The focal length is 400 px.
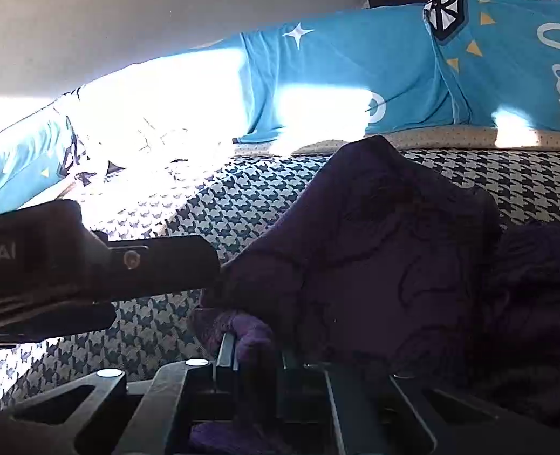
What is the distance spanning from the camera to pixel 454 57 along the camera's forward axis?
0.430m

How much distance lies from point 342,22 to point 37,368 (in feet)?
1.784

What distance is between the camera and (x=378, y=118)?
19.96 inches

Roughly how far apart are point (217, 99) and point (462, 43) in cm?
37.5

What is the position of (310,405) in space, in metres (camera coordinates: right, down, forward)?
(0.008, 0.041, 0.087)

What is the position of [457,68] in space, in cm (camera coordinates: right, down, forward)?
(21.9, -19.6, 43.2)

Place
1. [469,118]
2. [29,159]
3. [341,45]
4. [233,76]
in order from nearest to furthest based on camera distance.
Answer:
[469,118]
[341,45]
[233,76]
[29,159]

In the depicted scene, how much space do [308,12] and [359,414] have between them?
151.1 centimetres

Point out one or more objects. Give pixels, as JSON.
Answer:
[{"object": "cloth", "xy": [384, 253]}]

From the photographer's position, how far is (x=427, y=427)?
0.063m

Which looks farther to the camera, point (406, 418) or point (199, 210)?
point (199, 210)

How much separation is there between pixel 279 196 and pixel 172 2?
2.840 feet

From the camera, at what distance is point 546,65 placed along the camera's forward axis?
378 millimetres

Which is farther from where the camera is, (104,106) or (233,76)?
(104,106)

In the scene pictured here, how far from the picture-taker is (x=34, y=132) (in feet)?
2.185

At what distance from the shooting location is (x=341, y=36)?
1.625 feet

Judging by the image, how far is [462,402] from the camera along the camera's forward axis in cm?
7.3

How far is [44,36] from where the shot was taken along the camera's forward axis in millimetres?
783
